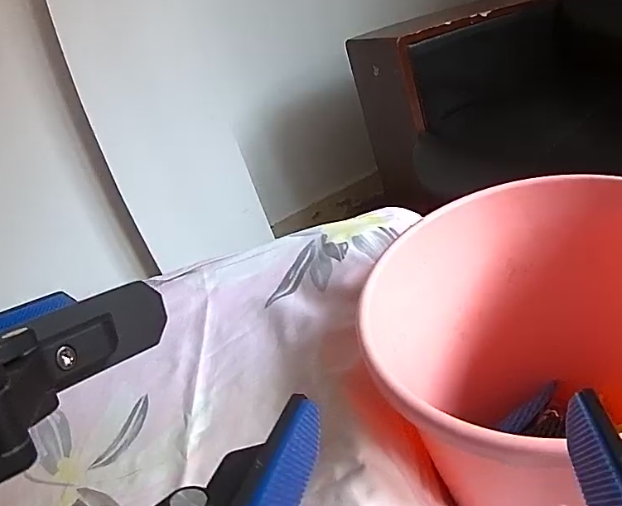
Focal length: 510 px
sensor-to-point (508, 294) distance (cm) = 35.3
point (143, 36) camera depth (cm) = 91.7
d(point (296, 248), point (243, 239)) (cm) = 78.6
camera depth of point (296, 248) (cm) = 39.7
